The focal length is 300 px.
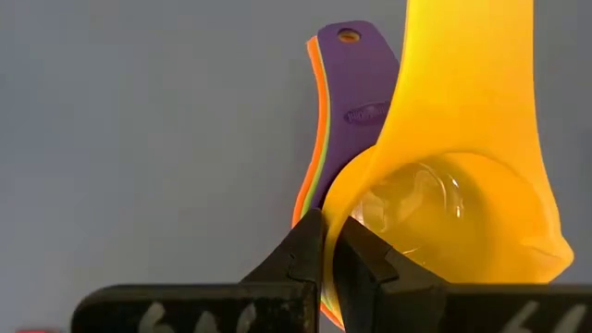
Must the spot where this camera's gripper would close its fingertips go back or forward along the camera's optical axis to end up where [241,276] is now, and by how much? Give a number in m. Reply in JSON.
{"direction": "forward", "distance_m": 0.041}

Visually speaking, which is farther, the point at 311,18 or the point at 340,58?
the point at 311,18

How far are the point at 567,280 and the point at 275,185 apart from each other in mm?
163

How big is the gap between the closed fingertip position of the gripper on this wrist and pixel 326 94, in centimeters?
5.6

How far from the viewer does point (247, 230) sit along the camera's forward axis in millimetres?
154

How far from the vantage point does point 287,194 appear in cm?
15.8

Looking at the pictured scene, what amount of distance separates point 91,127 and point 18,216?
0.056 m

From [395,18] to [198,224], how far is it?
163 millimetres

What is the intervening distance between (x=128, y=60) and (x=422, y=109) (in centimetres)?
15.9

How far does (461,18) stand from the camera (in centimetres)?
8.5

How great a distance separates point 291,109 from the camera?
0.544ft

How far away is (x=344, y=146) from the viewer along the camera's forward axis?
11.7 cm

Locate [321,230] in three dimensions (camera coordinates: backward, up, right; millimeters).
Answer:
(-86, -18, 6)

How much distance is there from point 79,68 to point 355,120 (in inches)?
6.10

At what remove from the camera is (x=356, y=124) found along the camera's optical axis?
121 mm

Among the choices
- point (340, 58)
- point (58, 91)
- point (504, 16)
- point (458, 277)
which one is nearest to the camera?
point (504, 16)

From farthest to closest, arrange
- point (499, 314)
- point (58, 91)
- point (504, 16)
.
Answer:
1. point (58, 91)
2. point (504, 16)
3. point (499, 314)

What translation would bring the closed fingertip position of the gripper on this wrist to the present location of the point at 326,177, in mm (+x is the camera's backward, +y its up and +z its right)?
(-4, 16, 1)

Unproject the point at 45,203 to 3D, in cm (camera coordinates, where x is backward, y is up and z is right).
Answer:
(-15.2, -1.7, -13.0)

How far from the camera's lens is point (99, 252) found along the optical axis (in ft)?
0.489

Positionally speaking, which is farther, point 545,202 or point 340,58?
point 340,58

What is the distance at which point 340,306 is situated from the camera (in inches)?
3.38

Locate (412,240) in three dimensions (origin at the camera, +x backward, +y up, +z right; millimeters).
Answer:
(-119, -28, 45)

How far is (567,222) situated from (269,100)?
0.176 meters

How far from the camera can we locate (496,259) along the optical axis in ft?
0.357

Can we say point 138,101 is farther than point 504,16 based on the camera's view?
Yes

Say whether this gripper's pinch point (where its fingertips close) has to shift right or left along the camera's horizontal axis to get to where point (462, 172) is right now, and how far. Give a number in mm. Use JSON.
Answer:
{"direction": "right", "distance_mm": 51}
